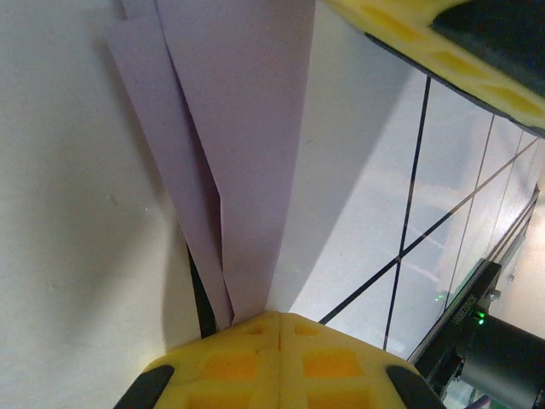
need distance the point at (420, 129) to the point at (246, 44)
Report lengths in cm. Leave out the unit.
8.9
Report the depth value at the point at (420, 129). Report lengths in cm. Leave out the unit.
12.6
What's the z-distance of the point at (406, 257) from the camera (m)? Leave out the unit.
0.159
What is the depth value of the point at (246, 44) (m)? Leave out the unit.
0.062
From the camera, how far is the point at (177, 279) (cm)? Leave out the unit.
6.7
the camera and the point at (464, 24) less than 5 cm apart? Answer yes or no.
Yes
